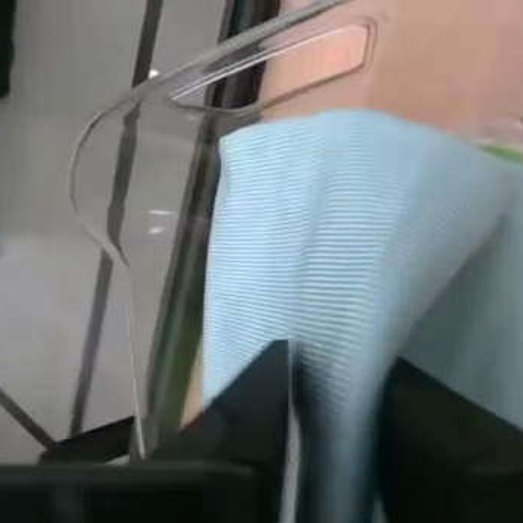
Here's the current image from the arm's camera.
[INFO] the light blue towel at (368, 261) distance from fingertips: 1.2 inches.
